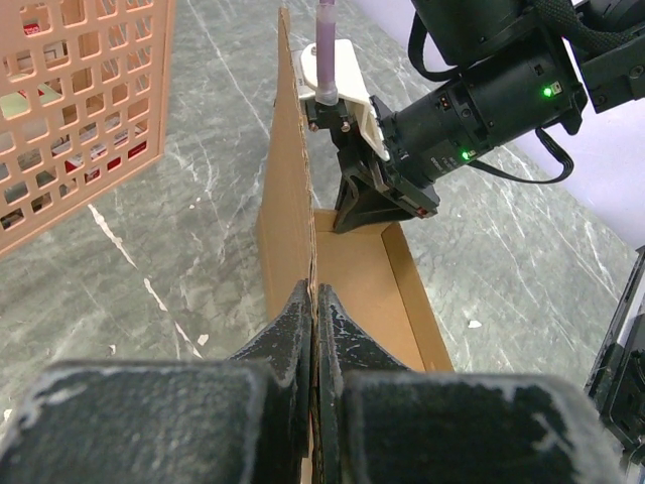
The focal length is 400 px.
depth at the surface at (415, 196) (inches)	11
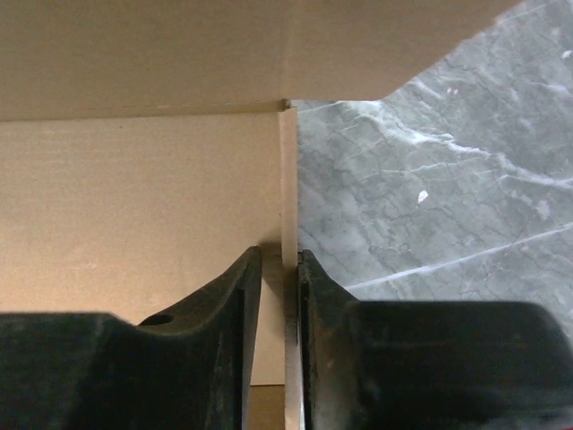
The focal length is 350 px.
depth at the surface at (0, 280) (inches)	6
